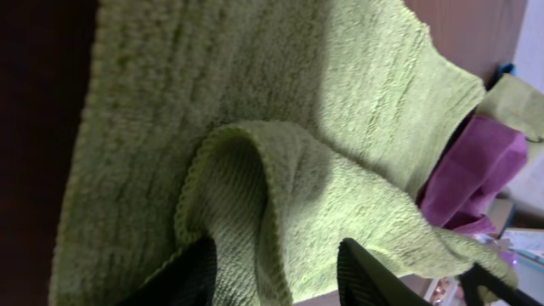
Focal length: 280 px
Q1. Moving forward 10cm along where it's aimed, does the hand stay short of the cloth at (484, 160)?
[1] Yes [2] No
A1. 1

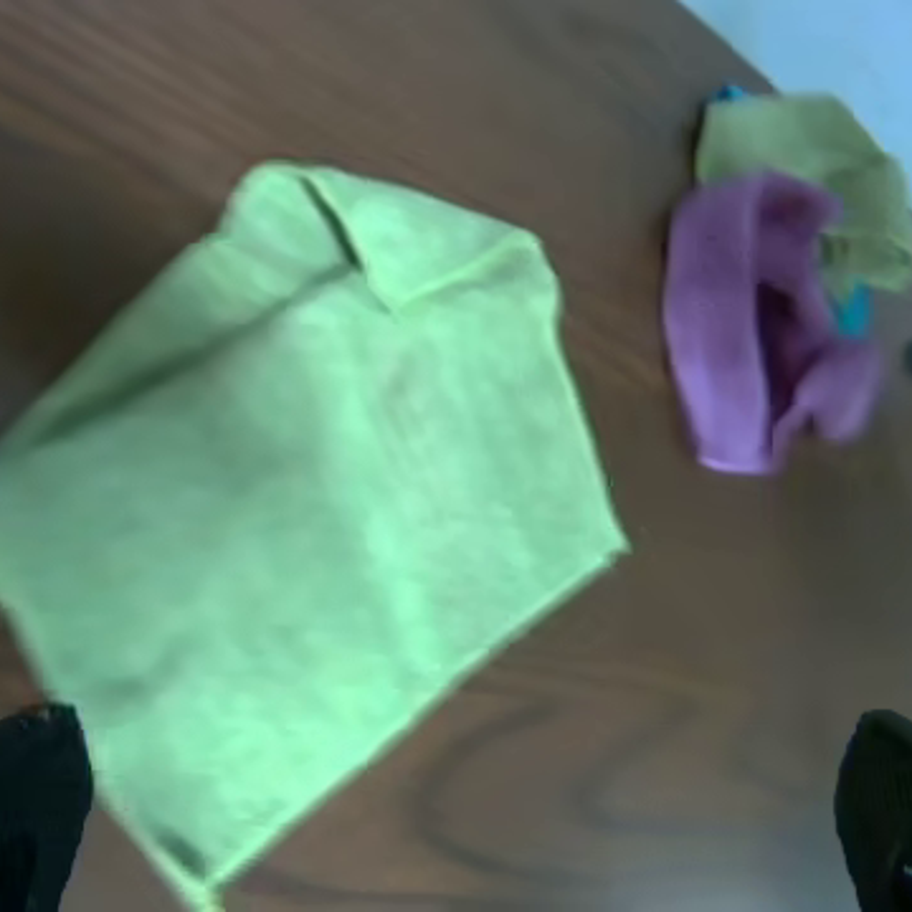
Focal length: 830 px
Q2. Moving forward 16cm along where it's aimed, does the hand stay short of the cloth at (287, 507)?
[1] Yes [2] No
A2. 1

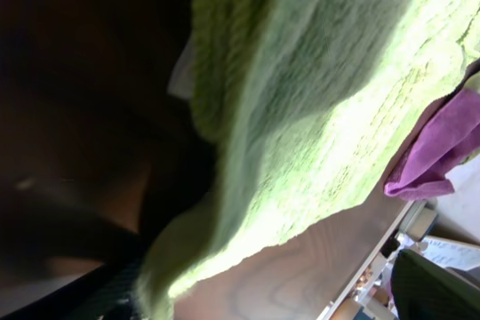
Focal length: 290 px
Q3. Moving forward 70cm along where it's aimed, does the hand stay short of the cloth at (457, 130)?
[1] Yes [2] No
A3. 2

